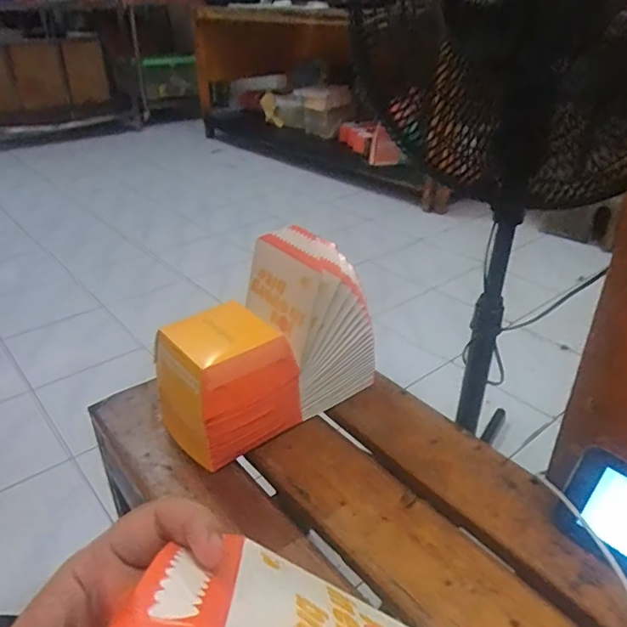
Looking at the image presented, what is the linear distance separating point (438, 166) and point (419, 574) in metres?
2.160

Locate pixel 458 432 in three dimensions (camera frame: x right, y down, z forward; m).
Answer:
(0.151, 0.124, 0.555)

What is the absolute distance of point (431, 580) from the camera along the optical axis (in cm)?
41.8

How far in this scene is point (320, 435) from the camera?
55.1 centimetres

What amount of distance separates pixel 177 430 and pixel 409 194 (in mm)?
2152

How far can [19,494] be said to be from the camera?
1.047m

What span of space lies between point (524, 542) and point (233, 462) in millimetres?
268

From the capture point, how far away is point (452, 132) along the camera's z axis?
90.14 inches

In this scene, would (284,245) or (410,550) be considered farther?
(284,245)

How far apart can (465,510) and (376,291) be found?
129.8cm

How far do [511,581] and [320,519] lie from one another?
0.161 metres

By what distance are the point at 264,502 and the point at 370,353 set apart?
8.07 inches

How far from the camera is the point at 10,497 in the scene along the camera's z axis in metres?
1.037

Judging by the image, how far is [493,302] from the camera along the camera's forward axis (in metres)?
0.783

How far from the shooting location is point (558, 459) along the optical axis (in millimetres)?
484

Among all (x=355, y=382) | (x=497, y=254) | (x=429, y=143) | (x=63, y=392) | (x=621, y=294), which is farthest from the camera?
(x=429, y=143)

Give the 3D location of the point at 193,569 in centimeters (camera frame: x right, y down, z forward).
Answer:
(-4.3, 9.2, 19.1)

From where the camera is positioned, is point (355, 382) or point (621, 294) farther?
point (355, 382)

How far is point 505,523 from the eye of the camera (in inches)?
18.38

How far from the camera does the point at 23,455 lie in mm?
1297

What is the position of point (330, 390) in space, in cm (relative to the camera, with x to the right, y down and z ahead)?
(1.9, 8.4, 57.8)

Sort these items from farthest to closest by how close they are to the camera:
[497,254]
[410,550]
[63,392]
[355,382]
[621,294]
1. [63,392]
2. [497,254]
3. [355,382]
4. [410,550]
5. [621,294]

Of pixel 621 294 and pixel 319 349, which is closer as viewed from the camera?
pixel 621 294
